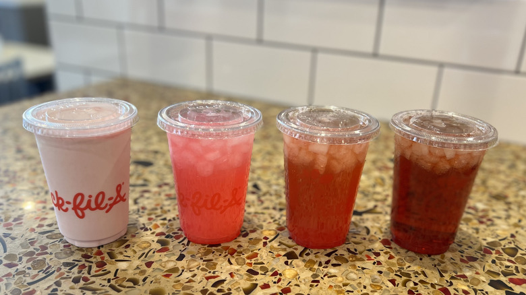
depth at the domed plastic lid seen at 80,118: 19 inches
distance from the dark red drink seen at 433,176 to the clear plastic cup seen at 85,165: 12 inches
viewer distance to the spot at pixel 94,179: 19 inches
